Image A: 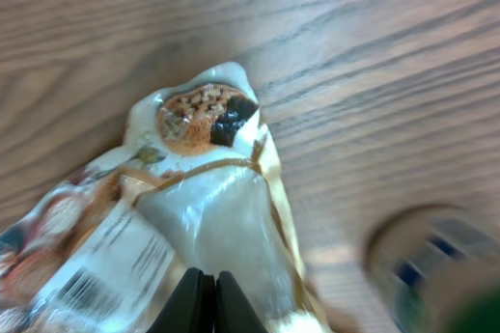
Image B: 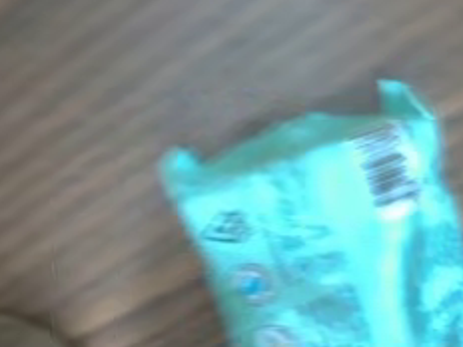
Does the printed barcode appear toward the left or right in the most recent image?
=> right
